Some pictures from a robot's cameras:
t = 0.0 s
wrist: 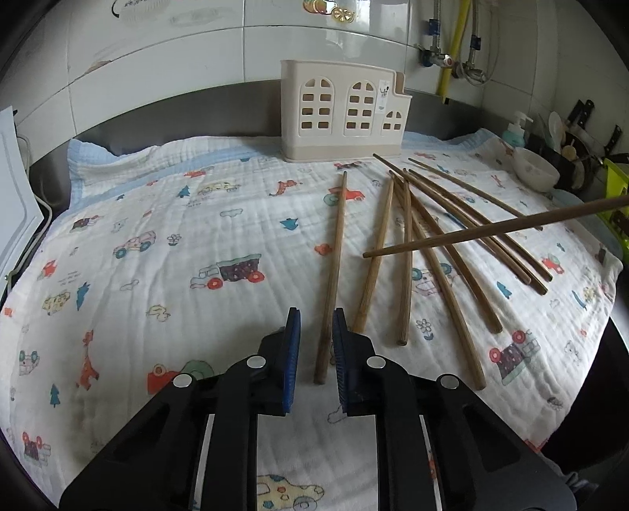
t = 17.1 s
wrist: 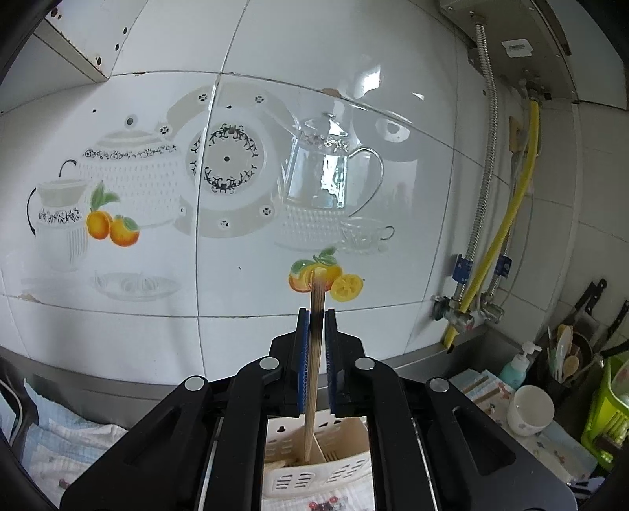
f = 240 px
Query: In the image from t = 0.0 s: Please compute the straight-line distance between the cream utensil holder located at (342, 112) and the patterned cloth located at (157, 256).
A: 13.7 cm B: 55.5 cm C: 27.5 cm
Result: C
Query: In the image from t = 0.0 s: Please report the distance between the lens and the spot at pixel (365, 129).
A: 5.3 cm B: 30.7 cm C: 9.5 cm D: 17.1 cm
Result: B
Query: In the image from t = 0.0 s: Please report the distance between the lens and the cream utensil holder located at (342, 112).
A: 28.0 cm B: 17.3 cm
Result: A
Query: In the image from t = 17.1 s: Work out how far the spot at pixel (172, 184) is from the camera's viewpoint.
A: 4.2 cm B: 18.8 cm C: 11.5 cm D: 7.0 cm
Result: B
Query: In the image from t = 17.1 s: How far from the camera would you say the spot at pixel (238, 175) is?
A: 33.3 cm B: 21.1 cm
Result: B
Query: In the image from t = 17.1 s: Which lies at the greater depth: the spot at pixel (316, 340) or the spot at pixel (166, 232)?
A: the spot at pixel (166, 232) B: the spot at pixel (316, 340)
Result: A
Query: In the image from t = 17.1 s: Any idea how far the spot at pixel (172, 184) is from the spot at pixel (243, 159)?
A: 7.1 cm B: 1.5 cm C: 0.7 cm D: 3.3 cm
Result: A
